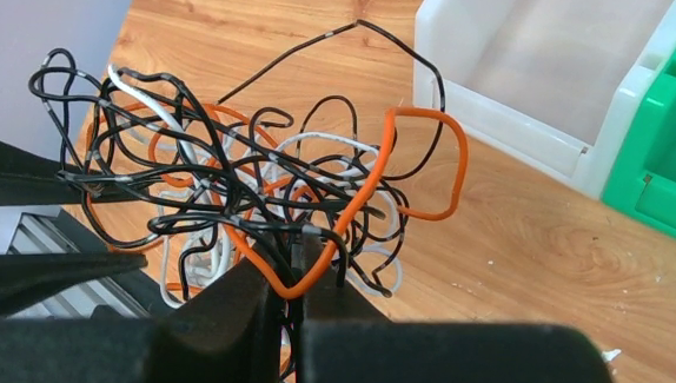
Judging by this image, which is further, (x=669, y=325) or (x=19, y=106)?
(x=19, y=106)

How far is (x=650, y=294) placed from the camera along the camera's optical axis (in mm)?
268

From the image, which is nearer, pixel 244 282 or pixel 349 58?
pixel 244 282

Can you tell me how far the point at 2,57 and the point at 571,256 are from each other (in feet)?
1.906

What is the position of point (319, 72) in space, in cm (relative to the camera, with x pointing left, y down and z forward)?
(1.5, -9.6, 40.6)

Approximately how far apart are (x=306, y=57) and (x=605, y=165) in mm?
250

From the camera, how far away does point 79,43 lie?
1.921ft

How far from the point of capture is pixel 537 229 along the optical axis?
0.301 m

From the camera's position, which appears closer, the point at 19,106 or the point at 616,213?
the point at 616,213

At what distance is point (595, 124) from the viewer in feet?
0.963

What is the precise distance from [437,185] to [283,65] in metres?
0.178

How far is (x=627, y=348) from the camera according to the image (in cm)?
26.9

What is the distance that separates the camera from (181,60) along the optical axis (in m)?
0.501

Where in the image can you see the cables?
(232, 187)

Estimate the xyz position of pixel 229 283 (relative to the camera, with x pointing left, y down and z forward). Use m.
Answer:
(0.021, 0.018, 0.097)

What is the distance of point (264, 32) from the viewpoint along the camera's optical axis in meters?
0.447

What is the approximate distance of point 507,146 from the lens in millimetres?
285
